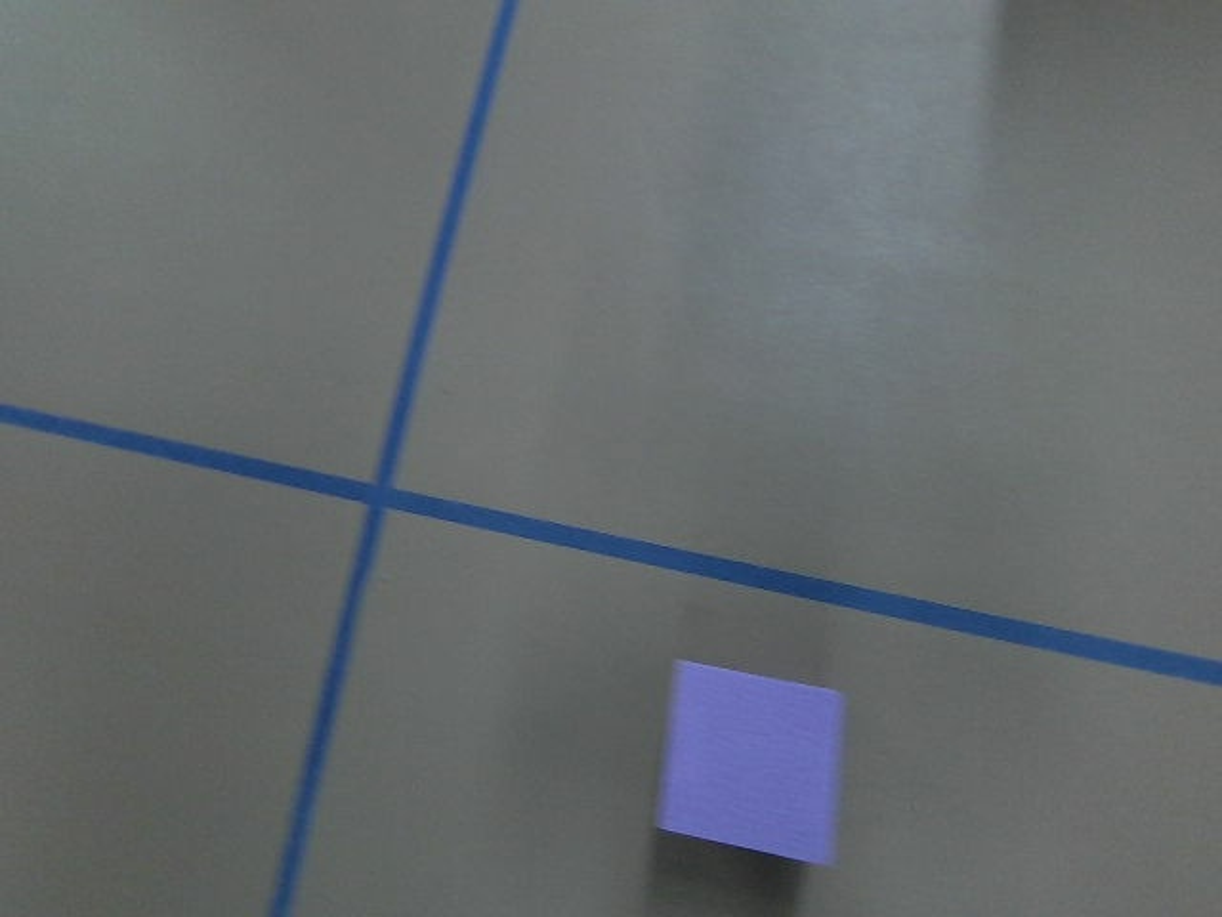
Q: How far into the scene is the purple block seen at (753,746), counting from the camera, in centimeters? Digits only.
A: 32.4
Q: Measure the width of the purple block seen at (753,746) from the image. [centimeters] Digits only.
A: 6.1
